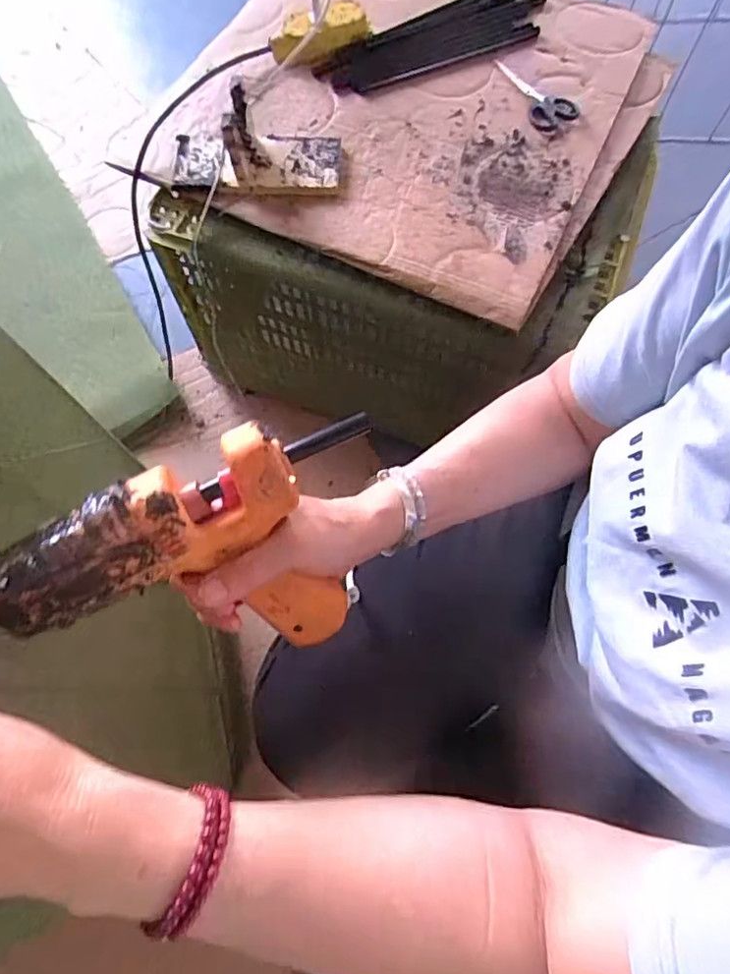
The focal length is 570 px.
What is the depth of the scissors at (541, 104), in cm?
74.0
